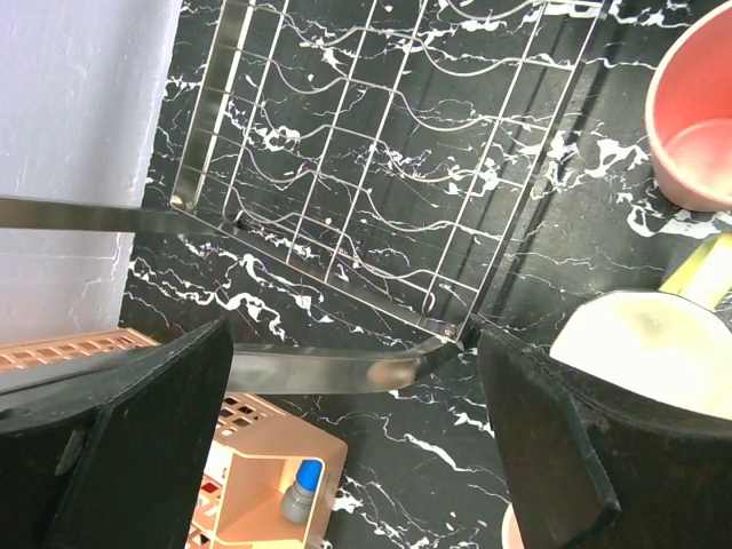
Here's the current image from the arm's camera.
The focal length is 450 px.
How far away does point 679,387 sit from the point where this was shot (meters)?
0.202
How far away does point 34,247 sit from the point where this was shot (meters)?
0.471
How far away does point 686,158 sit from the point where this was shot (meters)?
0.288
